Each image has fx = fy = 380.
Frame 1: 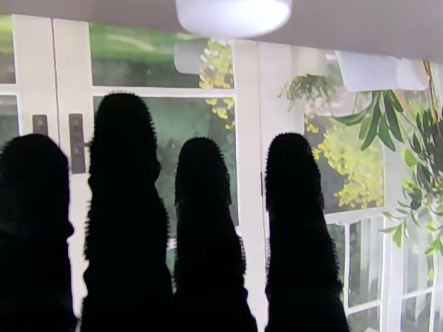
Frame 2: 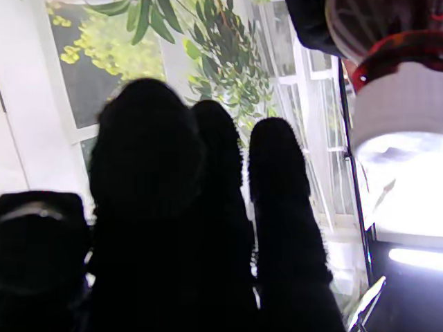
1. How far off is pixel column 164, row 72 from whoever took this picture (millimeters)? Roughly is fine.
Approx. 647mm.
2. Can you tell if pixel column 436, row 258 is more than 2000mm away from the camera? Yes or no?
Yes.
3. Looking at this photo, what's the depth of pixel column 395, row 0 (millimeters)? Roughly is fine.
Approx. 114mm.
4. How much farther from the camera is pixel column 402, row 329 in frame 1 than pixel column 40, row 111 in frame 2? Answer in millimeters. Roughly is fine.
307mm.
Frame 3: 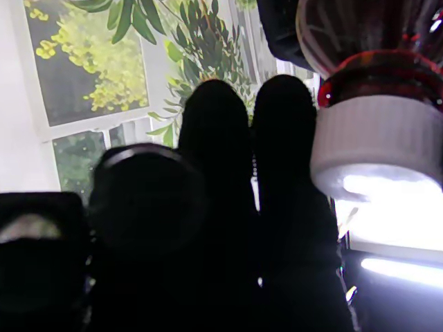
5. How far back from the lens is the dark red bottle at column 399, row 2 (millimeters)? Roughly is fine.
Approx. 89mm.
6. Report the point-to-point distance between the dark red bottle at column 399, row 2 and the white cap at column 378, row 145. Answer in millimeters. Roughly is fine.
Approx. 36mm.
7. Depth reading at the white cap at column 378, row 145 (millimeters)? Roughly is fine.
Approx. 79mm.
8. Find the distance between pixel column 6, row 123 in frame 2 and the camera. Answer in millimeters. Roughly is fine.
Approx. 452mm.
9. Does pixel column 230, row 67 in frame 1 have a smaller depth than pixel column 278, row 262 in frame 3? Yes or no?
No.
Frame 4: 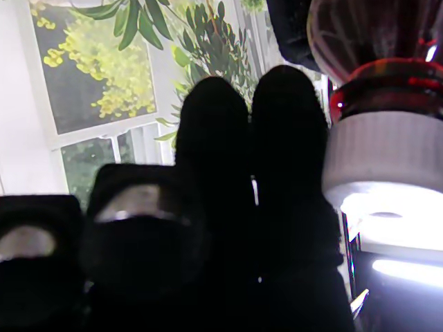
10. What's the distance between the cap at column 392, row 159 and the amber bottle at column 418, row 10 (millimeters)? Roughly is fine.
Approx. 38mm.
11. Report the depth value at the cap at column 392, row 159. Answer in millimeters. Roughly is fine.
Approx. 84mm.
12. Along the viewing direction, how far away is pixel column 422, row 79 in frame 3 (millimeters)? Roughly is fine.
Approx. 85mm.
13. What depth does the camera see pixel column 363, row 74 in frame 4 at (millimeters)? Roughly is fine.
Approx. 97mm.
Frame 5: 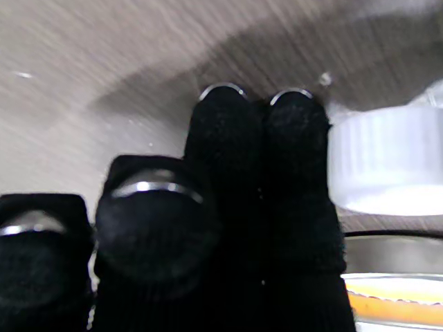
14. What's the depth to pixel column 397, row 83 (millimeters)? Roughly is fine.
Approx. 88mm.
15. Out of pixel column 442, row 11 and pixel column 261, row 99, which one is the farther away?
Pixel column 261, row 99.
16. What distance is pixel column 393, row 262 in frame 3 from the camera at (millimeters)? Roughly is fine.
Approx. 3361mm.
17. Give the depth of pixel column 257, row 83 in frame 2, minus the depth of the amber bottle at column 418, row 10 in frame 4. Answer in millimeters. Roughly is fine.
838mm.
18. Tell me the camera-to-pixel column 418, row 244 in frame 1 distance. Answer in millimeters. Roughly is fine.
Approx. 802mm.
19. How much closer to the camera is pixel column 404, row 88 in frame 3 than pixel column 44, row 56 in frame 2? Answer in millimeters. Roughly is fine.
396mm.
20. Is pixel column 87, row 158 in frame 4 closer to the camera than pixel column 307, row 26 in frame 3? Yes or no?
No.
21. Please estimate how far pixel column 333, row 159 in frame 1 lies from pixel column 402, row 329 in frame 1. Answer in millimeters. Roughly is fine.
Approx. 393mm.
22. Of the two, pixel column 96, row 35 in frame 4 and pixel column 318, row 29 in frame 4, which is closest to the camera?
Pixel column 318, row 29 in frame 4.
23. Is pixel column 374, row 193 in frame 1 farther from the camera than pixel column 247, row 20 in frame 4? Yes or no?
No.
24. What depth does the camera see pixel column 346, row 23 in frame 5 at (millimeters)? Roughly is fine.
Approx. 73mm.
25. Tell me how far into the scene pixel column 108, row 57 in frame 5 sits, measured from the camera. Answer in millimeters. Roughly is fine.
Approx. 82mm.
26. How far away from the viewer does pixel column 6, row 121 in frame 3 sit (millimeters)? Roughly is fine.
Approx. 459mm.
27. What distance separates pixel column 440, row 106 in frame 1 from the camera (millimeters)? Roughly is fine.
Approx. 848mm.
